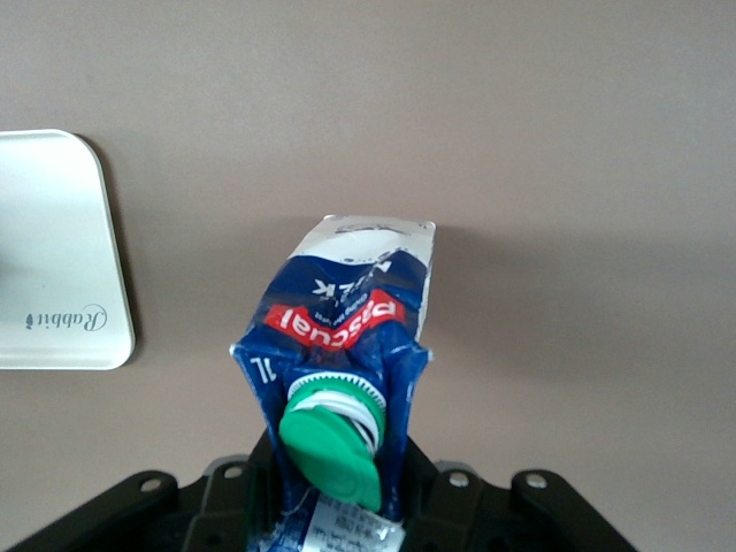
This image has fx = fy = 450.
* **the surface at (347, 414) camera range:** 11.2 centimeters
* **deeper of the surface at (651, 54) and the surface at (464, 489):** the surface at (651, 54)
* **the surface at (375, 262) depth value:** 15.8 centimeters
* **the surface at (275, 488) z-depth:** 12.9 centimeters
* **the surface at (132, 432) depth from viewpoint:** 45.6 centimeters
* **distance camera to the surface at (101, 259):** 40.0 centimeters
